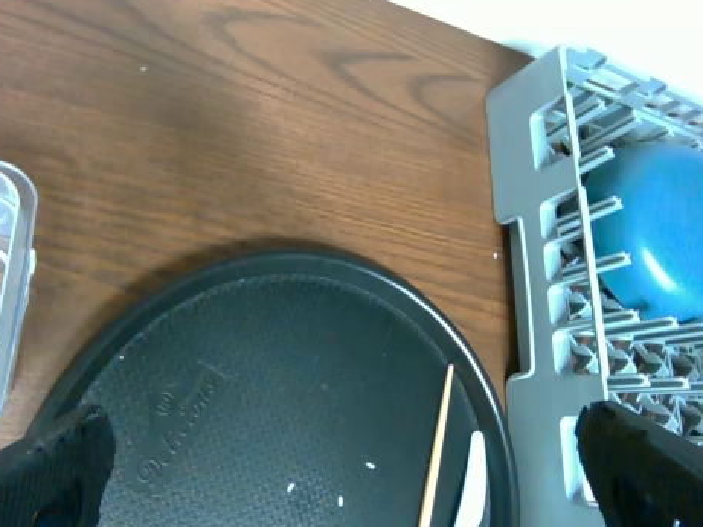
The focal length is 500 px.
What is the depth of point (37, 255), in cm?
32.0
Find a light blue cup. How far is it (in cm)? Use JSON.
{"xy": [682, 227], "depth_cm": 46.4}
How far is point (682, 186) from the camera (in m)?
0.477
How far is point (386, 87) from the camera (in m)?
0.495
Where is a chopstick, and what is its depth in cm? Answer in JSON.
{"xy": [447, 384], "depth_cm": 42.3}
